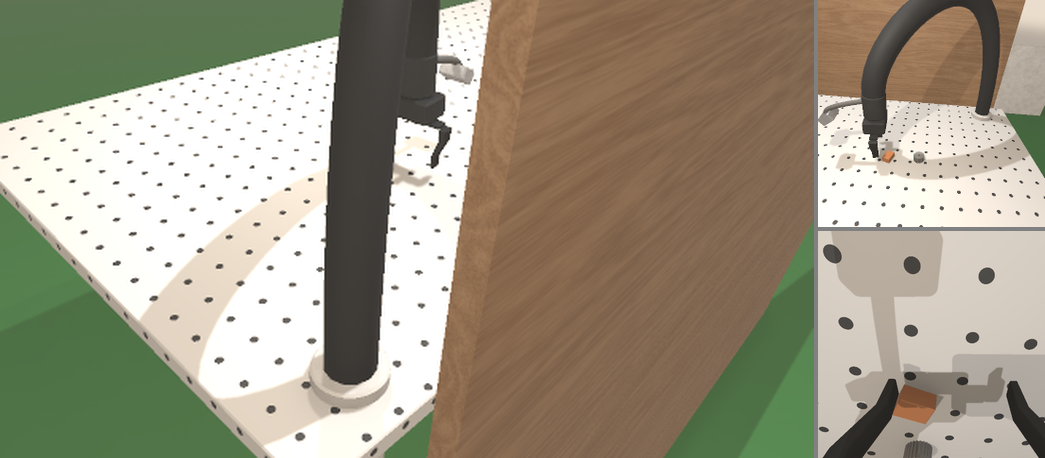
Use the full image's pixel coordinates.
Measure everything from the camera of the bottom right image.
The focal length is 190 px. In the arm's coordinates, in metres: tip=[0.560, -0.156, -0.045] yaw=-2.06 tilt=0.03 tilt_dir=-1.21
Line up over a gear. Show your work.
Gear: at (918, 449)
Spot straight below the gripper: (952, 369)
Error right in the picture ~ -0.039 m
Error up in the picture ~ -0.115 m
Picture right, in the arm's axes = (cos(yaw), sin(yaw)) = (cos(-2.06), sin(-2.06)) = (-0.470, -0.883)
Picture up, in the arm's axes = (-sin(yaw), cos(yaw)) = (0.883, -0.470)
Move = error right * picture right + error up * picture up = -0.039 * (-0.470, -0.883) + (-0.115) * (0.883, -0.470) = (-0.083, 0.088) m
Target = tip + move = (0.560, -0.156) + (-0.083, 0.088) = (0.477, -0.068) m
Distance to move = sqrt((-0.083)**2 + 0.088**2) = 0.121 m
Lined up to begin with (within 0.02 m)? 0.121 >= 0.02, so no
